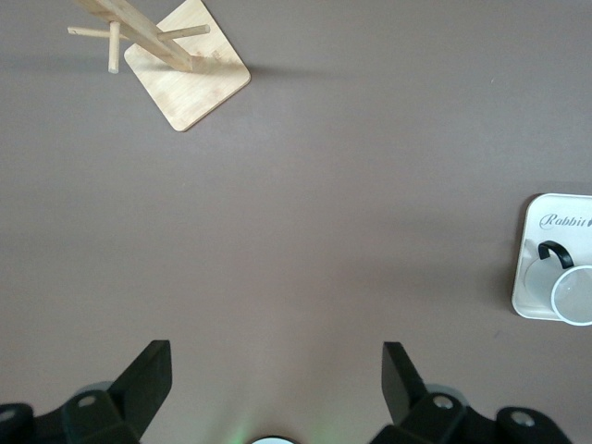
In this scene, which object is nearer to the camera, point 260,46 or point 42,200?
point 260,46

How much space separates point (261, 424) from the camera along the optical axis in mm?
703

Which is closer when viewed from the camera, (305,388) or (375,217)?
(375,217)

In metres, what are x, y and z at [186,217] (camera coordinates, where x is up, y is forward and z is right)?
(0.014, 0.645, -0.203)

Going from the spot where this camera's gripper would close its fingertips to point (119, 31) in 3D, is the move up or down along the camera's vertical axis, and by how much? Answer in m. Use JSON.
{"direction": "up", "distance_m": 0.275}

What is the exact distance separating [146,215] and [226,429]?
44.9cm

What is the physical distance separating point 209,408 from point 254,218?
393 millimetres

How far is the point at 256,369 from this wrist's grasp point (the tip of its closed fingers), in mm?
567

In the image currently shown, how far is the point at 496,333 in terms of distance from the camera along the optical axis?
64.3 centimetres

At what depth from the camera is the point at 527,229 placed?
0.607 m

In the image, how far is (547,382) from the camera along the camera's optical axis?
653 mm

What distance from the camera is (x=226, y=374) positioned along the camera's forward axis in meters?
0.690

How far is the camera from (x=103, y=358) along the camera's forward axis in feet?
2.304

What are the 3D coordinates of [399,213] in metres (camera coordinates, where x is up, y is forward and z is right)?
(0.022, 0.619, 0.173)

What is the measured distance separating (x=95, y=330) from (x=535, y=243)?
825 millimetres

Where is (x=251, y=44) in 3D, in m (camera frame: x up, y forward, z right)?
(0.299, 0.589, -0.079)

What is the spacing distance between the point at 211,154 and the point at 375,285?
371 millimetres

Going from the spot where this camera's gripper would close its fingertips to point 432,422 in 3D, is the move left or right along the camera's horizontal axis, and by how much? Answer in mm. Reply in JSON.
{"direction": "right", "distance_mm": 46}

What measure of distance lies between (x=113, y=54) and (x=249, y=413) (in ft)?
2.127

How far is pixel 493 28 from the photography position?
56.2 centimetres

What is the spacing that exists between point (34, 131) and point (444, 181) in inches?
28.63

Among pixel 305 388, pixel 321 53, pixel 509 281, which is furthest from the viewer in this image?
pixel 305 388

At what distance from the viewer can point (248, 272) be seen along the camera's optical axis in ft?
2.145

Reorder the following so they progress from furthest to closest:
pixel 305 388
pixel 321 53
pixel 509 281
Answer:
pixel 305 388, pixel 509 281, pixel 321 53

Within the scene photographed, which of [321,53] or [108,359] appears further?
[108,359]

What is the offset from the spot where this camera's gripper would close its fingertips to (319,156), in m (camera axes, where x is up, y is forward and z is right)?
(0.180, 0.448, 0.045)

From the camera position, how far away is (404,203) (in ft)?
2.021
